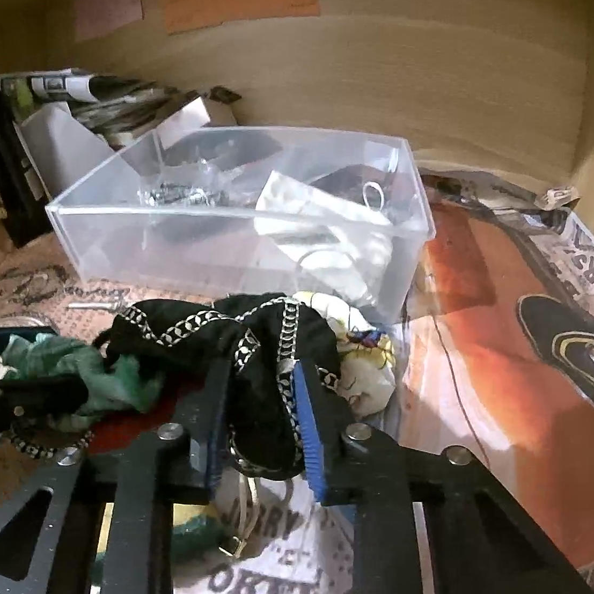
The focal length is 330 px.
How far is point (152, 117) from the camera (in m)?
0.345
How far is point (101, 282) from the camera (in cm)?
25.5
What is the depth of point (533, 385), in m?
0.136
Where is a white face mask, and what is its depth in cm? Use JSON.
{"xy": [347, 258], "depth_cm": 17.4}
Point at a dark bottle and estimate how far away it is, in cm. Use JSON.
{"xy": [16, 190], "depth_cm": 30.6}
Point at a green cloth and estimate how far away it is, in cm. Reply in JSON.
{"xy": [118, 389], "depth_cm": 13.8}
